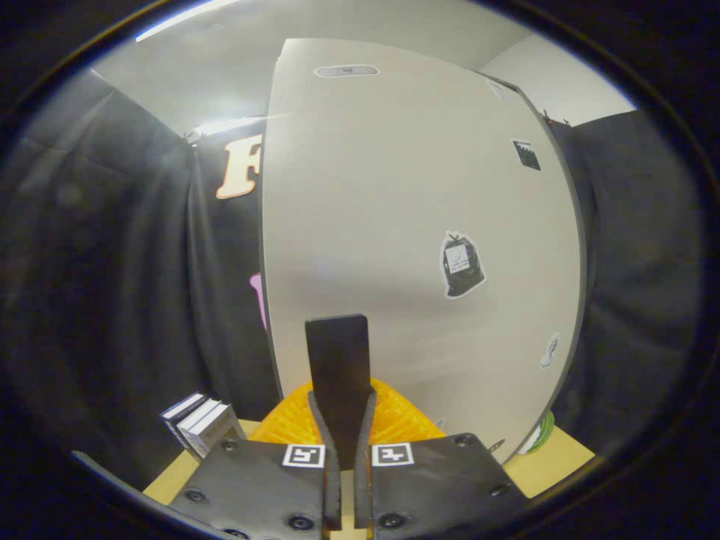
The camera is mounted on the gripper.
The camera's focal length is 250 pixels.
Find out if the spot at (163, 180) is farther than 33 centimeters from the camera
Yes.
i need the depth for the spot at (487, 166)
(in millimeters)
193 millimeters.
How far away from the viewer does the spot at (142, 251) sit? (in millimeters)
619 millimeters.
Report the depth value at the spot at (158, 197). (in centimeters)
68.6 centimeters.
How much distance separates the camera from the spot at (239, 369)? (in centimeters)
76.1 centimeters.
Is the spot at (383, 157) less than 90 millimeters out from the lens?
No.
